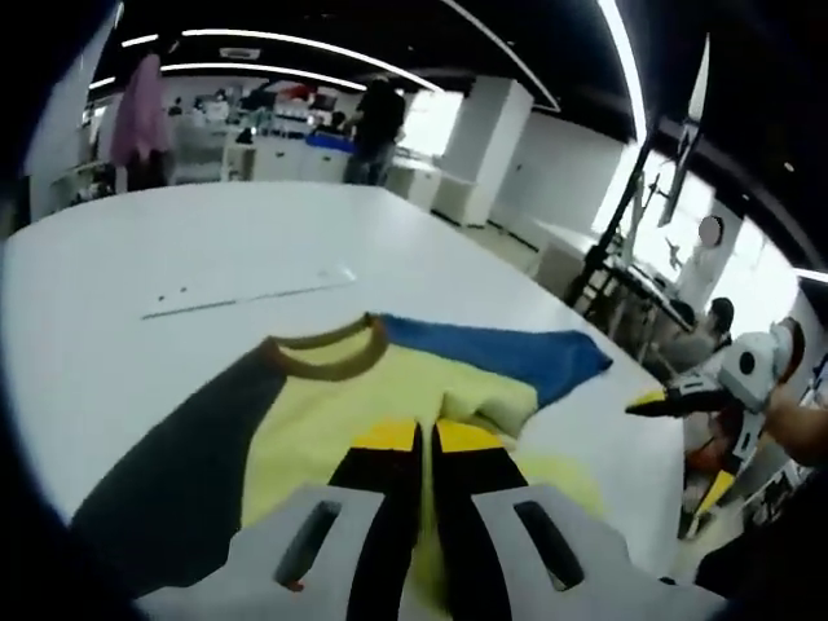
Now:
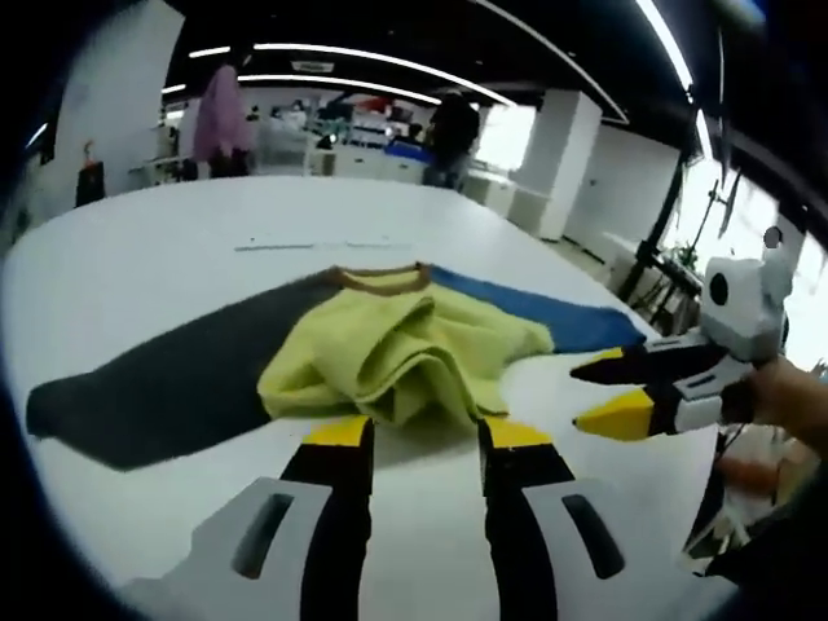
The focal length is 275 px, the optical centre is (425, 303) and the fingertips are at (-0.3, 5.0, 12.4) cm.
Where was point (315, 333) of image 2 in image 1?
[279, 463]
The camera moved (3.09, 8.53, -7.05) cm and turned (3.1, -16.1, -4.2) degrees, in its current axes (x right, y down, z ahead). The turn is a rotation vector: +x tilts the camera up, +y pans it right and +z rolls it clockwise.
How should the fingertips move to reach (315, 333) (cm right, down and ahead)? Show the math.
Same point in image 1: (279, 463)
Lens distortion: too large to triangulate
Depth by eye ~ 22.6 cm
Right of the camera ~ -9.7 cm
Down from the camera ~ 2.6 cm
From the fingertips = (right, down, depth) - fingertips = (-9.7, 2.6, 22.6) - (-0.3, 5.0, 12.4) = (-9.4, -2.4, 10.2) cm
Between the fingers? no
